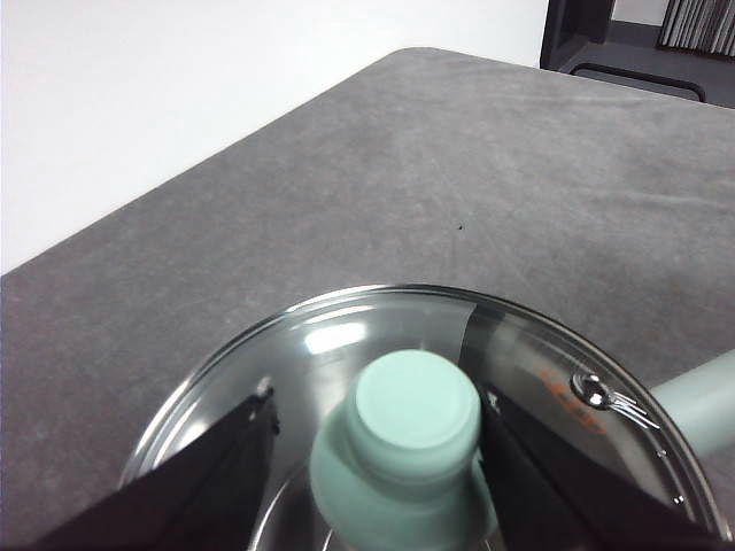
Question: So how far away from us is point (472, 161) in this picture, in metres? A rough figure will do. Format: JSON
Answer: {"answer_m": 0.54}

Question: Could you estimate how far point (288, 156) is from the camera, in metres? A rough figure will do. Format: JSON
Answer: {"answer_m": 0.56}

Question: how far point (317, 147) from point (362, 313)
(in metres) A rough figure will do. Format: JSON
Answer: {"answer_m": 0.41}

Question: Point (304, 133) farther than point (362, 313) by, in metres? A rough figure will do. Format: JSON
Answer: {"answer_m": 0.40}

